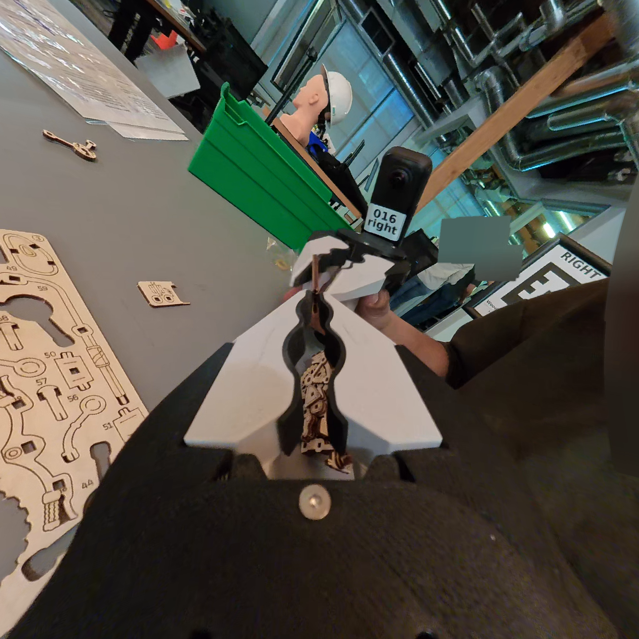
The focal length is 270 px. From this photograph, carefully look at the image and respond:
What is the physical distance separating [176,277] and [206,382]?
0.566 feet

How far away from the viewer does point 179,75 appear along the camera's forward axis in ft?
7.616

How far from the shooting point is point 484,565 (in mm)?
43

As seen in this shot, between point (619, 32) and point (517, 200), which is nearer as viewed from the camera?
point (619, 32)

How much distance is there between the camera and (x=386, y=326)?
33.9 centimetres

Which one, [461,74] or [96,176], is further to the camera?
[461,74]

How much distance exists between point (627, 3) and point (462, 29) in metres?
2.294

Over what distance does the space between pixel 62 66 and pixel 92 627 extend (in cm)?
48.5

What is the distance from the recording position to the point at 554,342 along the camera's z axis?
303mm

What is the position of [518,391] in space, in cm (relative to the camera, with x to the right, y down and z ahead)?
(22.1, 8.0, 29.8)

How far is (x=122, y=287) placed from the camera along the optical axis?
0.581 feet

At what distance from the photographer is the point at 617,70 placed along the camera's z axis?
1.713m

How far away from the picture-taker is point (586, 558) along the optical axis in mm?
181

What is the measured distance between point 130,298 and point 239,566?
0.598 feet

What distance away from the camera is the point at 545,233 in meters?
3.705

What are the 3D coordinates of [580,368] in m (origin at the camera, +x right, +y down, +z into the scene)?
(0.259, 0.049, 0.266)

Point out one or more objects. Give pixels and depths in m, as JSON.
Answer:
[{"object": "plate", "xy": [315, 273], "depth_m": 0.149}, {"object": "green bin", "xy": [263, 179], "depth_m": 0.390}]

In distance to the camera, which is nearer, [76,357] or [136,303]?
[76,357]
